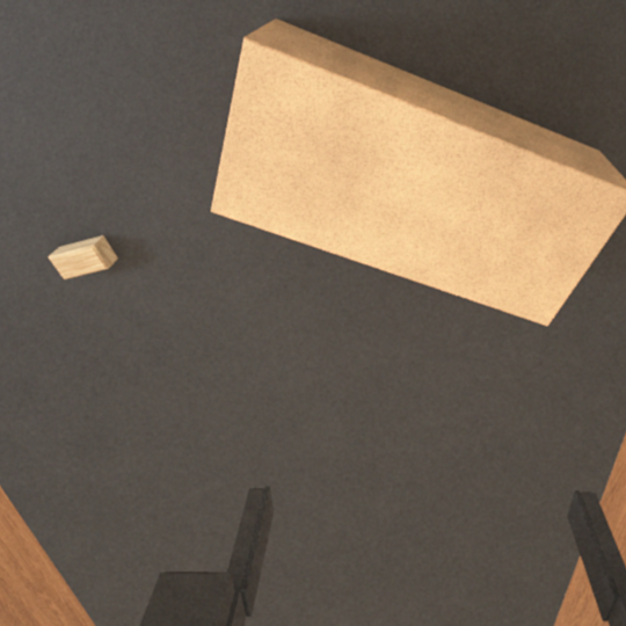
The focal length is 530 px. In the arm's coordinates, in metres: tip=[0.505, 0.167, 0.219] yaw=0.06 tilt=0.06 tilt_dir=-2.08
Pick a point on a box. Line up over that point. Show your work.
Box: at (412, 175)
Where the gripper would land: (414, 188)
Offset right in the image ≈ -0.002 m
Offset up in the image ≈ 0.007 m
Image right, in the arm's axes = (cos(yaw), sin(yaw)) = (cos(0.06), sin(0.06)) = (0.998, 0.060)
Image up, in the arm's axes = (-sin(yaw), cos(yaw)) = (-0.060, 0.998)
Move = offset right × image right + offset up × image up = -0.002 × (0.998, 0.060) + 0.007 × (-0.060, 0.998) = (-0.002, 0.007) m
New position = tip + move = (0.505, 0.167) + (-0.002, 0.007) = (0.503, 0.174) m
Distance to move = √((-0.002)² + 0.007²) = 0.007 m
Lined up before the move (within 0.02 m)? 0.007 < 0.02, so yes
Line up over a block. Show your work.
Block: at (84, 257)
Where the gripper would land: (414, 188)
Offset right in the image ≈ -0.243 m
Offset up in the image ≈ -0.085 m
Image right, in the arm's axes = (cos(yaw), sin(yaw)) = (cos(0.06), sin(0.06)) = (0.998, 0.060)
Image up, in the arm's axes = (-sin(yaw), cos(yaw)) = (-0.060, 0.998)
Move = offset right × image right + offset up × image up = -0.243 × (0.998, 0.060) + (-0.085) × (-0.060, 0.998) = (-0.237, -0.099) m
New position = tip + move = (0.505, 0.167) + (-0.237, -0.099) = (0.268, 0.068) m
Distance to move = √((-0.237)² + (-0.099)²) = 0.257 m
Lined up before the move (within 0.02 m)? 0.257 ≥ 0.02, so no
